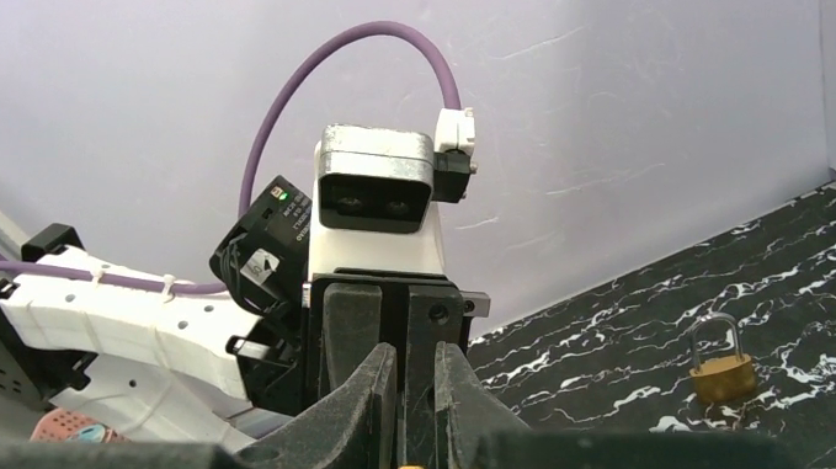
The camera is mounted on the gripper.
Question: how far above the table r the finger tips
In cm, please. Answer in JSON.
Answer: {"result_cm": 40.2}

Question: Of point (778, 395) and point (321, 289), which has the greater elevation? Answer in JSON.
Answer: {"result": "point (321, 289)"}

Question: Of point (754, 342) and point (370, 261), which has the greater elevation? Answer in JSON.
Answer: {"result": "point (370, 261)"}

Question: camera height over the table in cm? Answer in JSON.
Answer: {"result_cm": 49.1}

